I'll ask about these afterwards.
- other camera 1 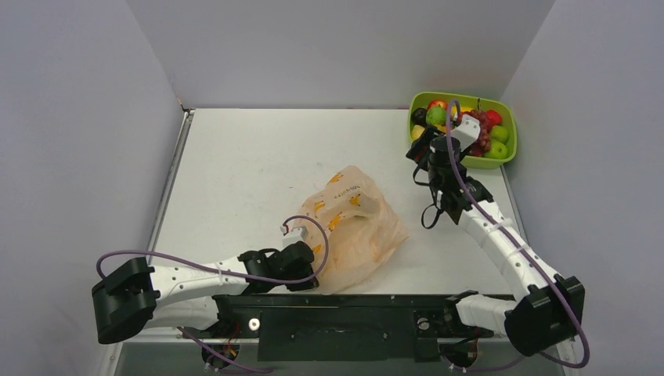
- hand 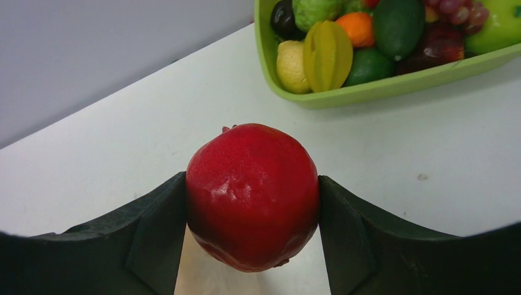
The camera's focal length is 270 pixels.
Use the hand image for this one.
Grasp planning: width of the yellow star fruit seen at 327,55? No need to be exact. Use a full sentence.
The span of the yellow star fruit seen at 327,55 from edge to edge is 0.06m.
